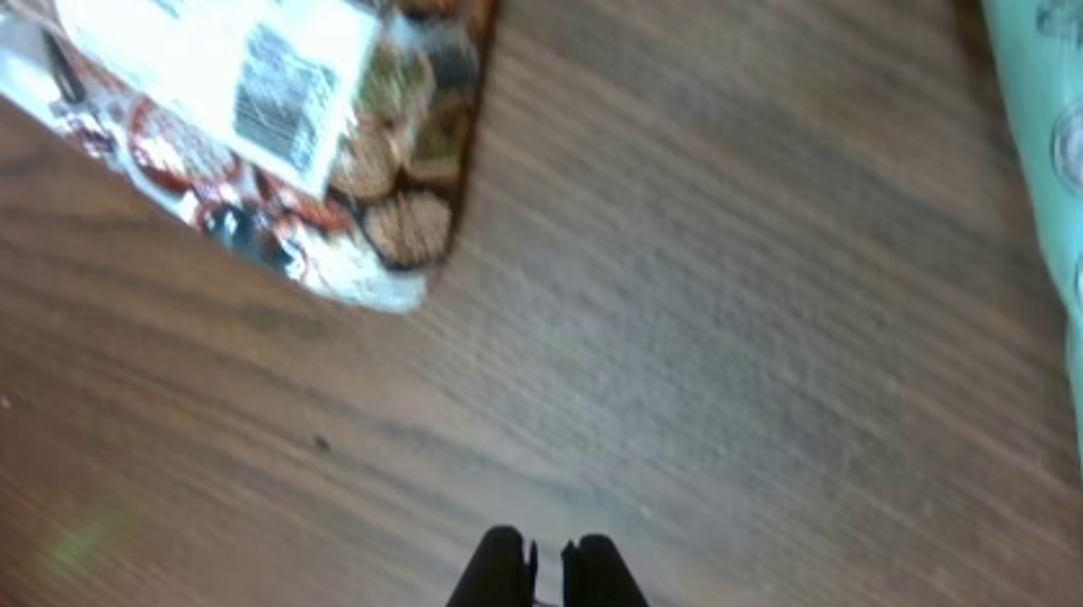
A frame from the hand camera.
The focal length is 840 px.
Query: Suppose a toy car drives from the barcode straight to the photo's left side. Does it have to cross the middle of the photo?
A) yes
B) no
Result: B
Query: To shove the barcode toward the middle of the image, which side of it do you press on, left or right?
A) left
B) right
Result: A
